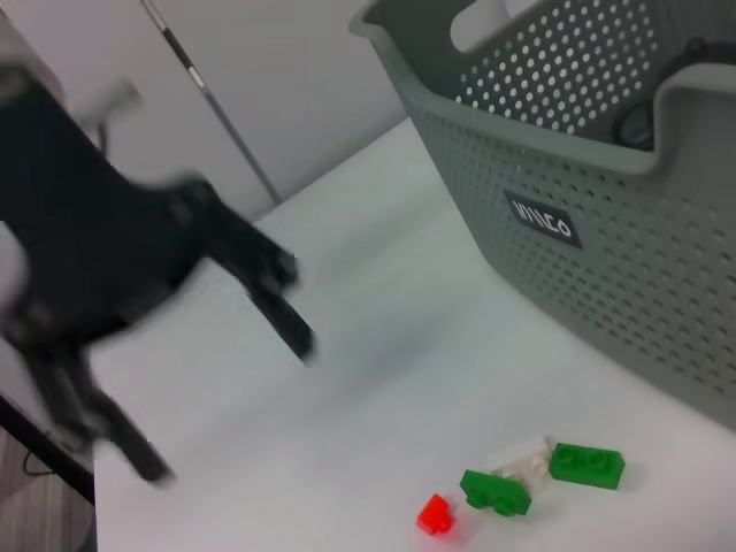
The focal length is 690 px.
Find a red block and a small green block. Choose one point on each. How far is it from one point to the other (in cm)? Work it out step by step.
Red block: at (435, 520), depth ~ 34.5 cm
Small green block: at (576, 465), depth ~ 33.5 cm
Gap in the image plane ~ 7.3 cm
Depth gap = 34.5 - 33.5 = 1.0 cm
Straight-line distance = sqrt(gap in the image plane**2 + depth gap**2) = sqrt(7.3**2 + 1.0**2) = 7.4 cm
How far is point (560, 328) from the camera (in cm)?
42.0
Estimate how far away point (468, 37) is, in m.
0.790
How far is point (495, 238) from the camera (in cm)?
42.2
